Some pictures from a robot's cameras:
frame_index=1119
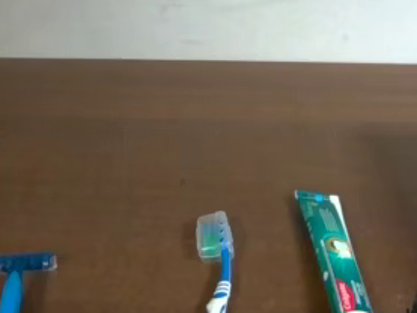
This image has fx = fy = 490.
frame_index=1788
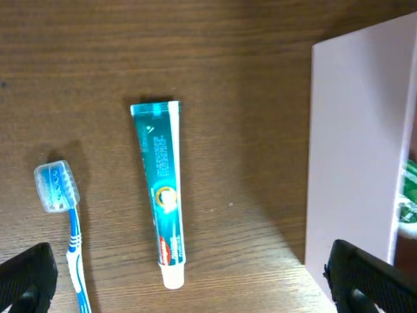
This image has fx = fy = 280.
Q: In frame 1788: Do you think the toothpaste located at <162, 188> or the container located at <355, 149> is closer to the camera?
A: It's the container.
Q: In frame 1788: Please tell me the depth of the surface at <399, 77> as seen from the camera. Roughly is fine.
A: The depth is 137 millimeters.
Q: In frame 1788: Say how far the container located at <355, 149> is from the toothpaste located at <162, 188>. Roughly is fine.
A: I'd say 130 millimeters.
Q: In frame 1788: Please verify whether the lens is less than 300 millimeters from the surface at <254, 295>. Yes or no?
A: Yes.
